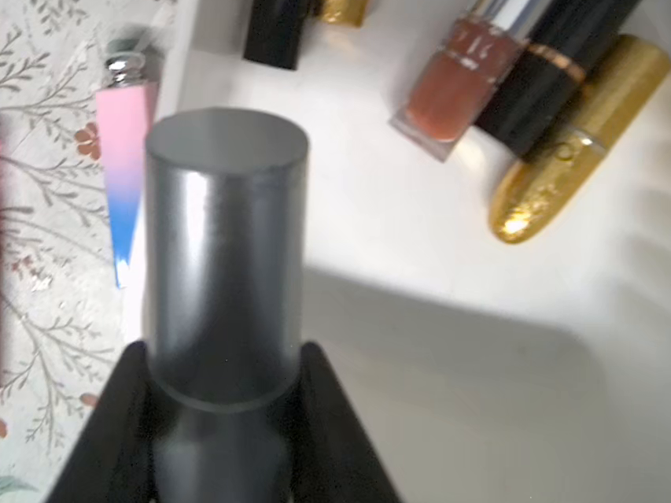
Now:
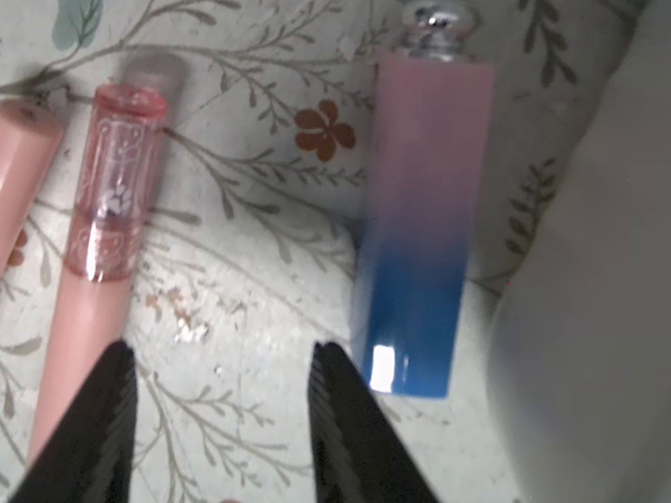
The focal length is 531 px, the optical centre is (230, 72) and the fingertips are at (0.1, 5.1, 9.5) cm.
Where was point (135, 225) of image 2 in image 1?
out of view
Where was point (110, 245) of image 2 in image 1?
out of view
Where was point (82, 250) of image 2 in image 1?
out of view
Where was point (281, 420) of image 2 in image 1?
[105, 332]
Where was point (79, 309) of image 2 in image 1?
out of view
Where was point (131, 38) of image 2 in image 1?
out of view
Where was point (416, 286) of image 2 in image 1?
[120, 219]
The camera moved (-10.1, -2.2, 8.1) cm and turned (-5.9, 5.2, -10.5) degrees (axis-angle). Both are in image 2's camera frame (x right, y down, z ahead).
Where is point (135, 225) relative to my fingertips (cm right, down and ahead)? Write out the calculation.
In image 1: out of view, so can't triangulate
Depth ≈ 12.4 cm
Right of the camera ≈ -2.2 cm
Down from the camera ≈ 3.3 cm
Offset = (right, down, depth) − fingertips = (-2.2, 3.3, 12.4) − (0.1, 5.1, 9.5) = (-2.3, -1.8, 2.9) cm
If I closed now, would that point be between the fingertips? no
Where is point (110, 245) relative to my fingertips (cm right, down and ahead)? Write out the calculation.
In image 1: out of view, so can't triangulate
Depth ≈ 12.1 cm
Right of the camera ≈ -2.7 cm
Down from the camera ≈ 3.7 cm
Offset = (right, down, depth) − fingertips = (-2.7, 3.7, 12.1) − (0.1, 5.1, 9.5) = (-2.8, -1.4, 2.6) cm
If I closed now, would that point be between the fingertips? no
